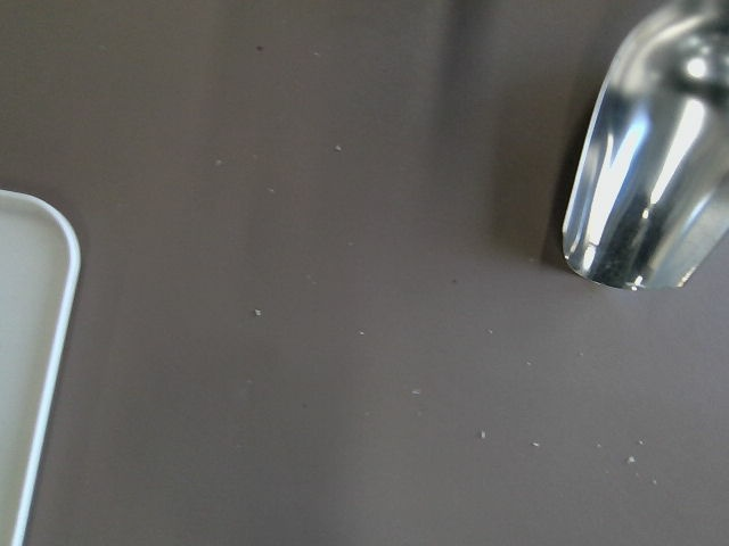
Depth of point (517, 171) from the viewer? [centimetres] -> 29 centimetres
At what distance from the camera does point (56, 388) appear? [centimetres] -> 28 centimetres
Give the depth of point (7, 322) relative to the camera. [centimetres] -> 28 centimetres
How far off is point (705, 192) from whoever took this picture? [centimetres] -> 27 centimetres
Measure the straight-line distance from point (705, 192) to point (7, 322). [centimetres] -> 37 centimetres
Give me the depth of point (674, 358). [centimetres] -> 29 centimetres
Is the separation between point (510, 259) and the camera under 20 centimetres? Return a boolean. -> false
